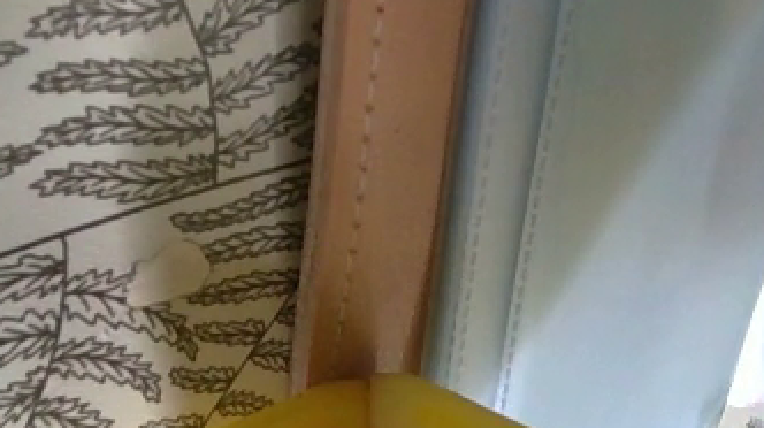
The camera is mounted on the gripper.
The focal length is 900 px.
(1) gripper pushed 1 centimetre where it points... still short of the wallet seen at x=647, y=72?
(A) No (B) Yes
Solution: (B)
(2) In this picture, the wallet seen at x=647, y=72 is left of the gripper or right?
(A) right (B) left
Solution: (A)
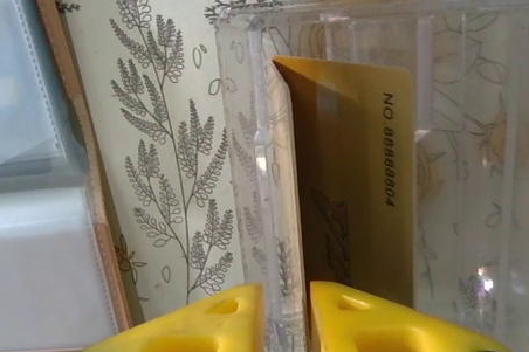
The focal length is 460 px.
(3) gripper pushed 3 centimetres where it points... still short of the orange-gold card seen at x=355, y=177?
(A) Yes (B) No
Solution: (B)
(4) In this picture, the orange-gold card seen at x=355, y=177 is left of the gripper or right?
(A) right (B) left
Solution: (A)
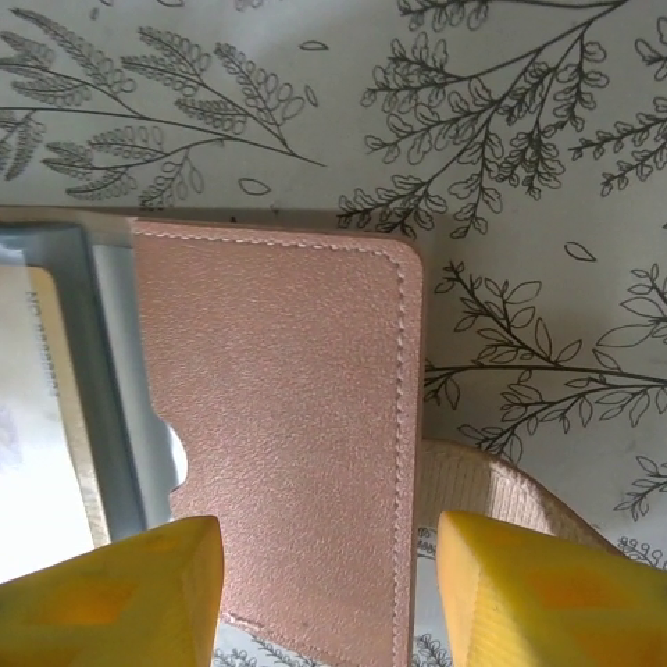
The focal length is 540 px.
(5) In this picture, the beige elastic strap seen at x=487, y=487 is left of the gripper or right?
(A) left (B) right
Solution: (B)
